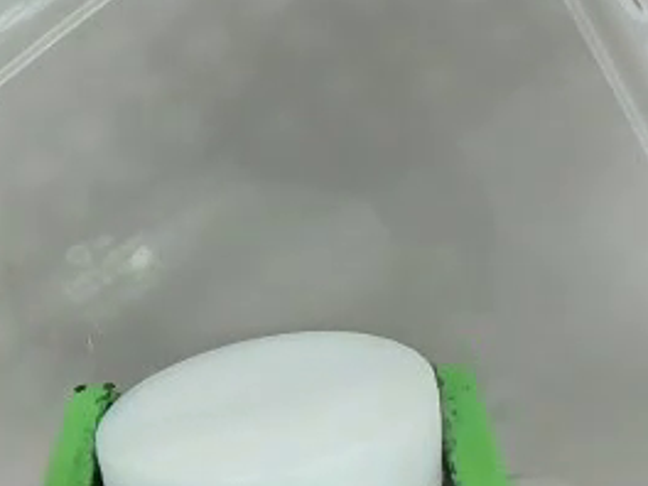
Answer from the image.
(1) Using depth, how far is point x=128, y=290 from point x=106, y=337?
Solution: 0.4 in
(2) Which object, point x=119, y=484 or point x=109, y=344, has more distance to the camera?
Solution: point x=109, y=344
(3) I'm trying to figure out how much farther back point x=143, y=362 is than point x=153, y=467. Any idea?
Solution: 1.4 in
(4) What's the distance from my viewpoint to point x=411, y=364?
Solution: 5.4 in
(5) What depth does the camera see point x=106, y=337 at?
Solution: 6.1 in
